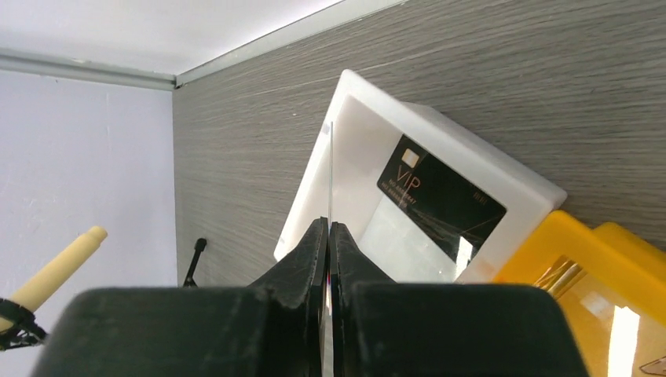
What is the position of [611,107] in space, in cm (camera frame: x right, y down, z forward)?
(13.2, -3.9, 16.0)

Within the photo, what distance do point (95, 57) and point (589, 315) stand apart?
28.30 inches

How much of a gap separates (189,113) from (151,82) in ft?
0.530

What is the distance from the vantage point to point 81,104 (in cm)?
61.8

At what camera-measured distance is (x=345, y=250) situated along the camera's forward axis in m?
0.104

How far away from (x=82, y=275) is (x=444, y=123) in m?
0.747

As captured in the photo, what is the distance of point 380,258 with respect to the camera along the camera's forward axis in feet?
0.877

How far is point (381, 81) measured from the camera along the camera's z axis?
26.4 cm

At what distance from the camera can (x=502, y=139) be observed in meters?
0.199

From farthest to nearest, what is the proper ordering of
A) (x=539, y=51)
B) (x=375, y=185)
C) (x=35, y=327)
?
(x=35, y=327), (x=375, y=185), (x=539, y=51)

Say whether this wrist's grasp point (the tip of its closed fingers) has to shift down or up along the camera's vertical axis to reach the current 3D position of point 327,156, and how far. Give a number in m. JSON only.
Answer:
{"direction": "up", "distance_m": 0.036}

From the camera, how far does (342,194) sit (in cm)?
23.2

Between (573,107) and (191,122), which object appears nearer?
(573,107)

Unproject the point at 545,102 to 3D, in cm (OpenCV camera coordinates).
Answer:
(11.3, -4.7, 18.1)

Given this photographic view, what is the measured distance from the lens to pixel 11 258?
1.892 feet

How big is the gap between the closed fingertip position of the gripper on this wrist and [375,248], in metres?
0.128

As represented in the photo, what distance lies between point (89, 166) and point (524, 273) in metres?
0.745

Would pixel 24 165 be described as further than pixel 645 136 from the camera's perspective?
Yes

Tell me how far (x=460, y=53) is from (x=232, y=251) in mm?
397

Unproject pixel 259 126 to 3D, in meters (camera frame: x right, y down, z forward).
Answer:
(-0.090, -0.075, 0.407)

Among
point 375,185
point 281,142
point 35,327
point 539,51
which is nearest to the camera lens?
point 539,51

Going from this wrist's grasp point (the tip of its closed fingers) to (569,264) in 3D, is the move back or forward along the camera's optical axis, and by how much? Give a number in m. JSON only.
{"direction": "back", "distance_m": 0.037}

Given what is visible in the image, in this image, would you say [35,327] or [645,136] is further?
[35,327]

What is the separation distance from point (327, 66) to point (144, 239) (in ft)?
2.002

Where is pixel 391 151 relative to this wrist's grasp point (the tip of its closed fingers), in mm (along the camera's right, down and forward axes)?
(41, -42, 77)

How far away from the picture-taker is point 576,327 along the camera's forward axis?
15.8 centimetres

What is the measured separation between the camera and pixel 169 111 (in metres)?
0.719
